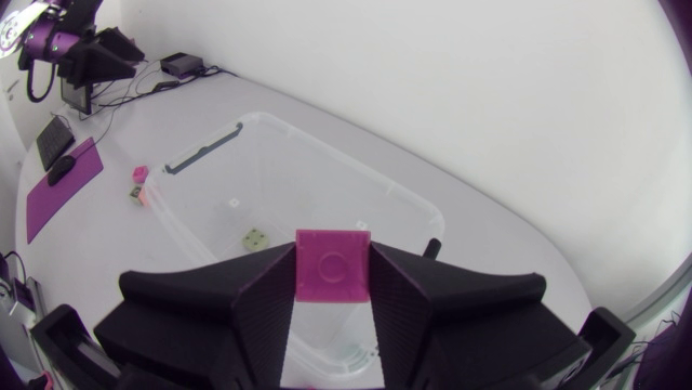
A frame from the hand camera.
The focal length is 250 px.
Of the spot at (x=240, y=145) and the brick at (x=332, y=260), the one nearer the lens is the brick at (x=332, y=260).
From the lens, the spot at (x=361, y=208) is about 291 mm away.
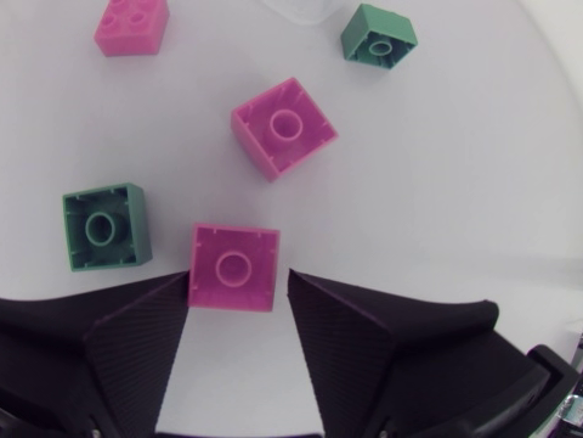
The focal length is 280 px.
Of the green brick at (x=106, y=228) and the spot at (x=411, y=113), the one nearer the lens is the green brick at (x=106, y=228).
From the lens, the spot at (x=364, y=275) is about 134 mm away.
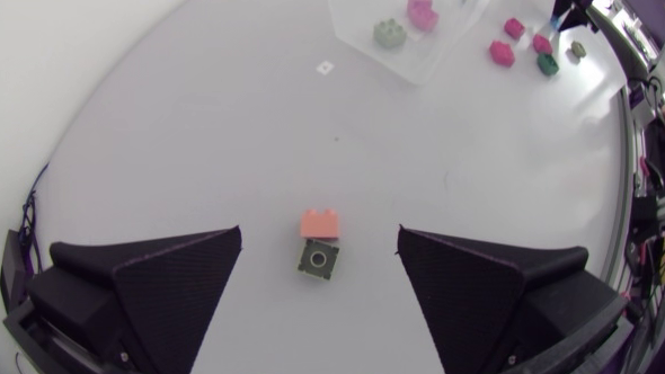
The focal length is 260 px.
Of the orange brick at (x=321, y=221) and the spot at (x=310, y=37), the one nearer the lens is the orange brick at (x=321, y=221).
From the lens, the spot at (x=291, y=335) is about 211 mm away.
